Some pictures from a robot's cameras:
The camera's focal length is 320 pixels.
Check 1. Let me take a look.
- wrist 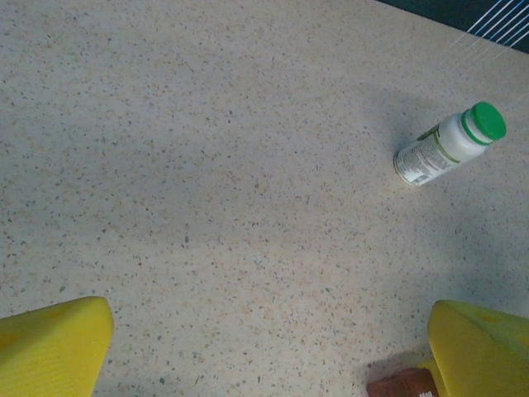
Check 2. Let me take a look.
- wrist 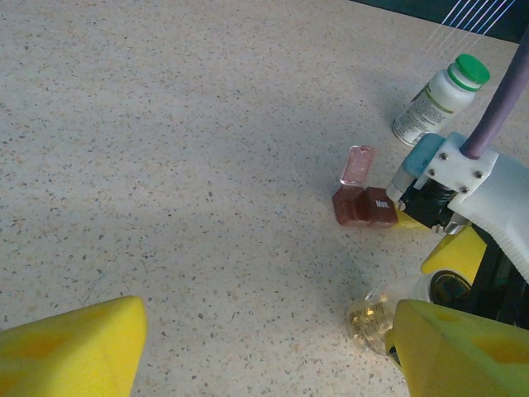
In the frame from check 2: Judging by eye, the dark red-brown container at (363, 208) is 12.1 in from the camera.
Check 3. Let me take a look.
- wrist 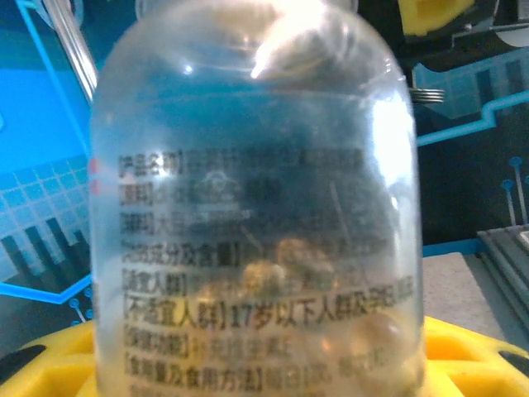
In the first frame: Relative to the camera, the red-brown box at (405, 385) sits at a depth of 10.4 in.
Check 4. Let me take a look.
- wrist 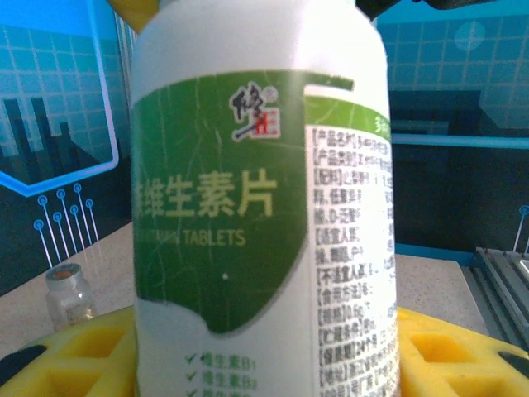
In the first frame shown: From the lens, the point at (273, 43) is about 15.5 in away.
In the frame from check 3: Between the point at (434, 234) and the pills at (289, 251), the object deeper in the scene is the point at (434, 234).
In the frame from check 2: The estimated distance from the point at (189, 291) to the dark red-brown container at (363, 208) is 6.9 in.
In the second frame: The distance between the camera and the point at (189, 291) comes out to 9.6 in.
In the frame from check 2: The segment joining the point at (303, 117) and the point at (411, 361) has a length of 12.8 in.
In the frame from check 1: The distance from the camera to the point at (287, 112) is 14.2 in.
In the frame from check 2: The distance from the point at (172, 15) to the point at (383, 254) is 14.8 in.
